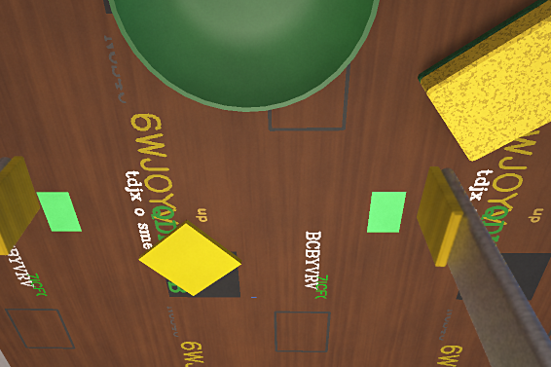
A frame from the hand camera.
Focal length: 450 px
Input: Check whether the tile at [190, 258] lies right of the TCP.
Options: No | Yes
Output: No
Input: What is the current distance between the fingertips and the bowl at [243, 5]?
Options: 0.19 metres | 0.02 metres | 0.09 metres | 0.04 metres
Output: 0.19 metres
Input: Tell me the along-axis distance from the gripper's tips to the tile at [190, 258].
Options: 0.19 metres | 0.10 metres
Output: 0.19 metres
Input: Which is closer to the gripper's fingertips, the sponge at [510, 75] or the spot at pixel [184, 332]?
Options: the sponge at [510, 75] | the spot at pixel [184, 332]
Output: the sponge at [510, 75]
Input: Quick one: lateral offset from the jaws to the spot at pixel [39, 57]?
Options: 0.14 metres to the left | 0.14 metres to the right
Output: 0.14 metres to the left
Input: How far is the spot at pixel [88, 124] beyond where the jaws currently end, along the gripper axis?
Options: 0.19 metres | 0.09 metres
Output: 0.19 metres
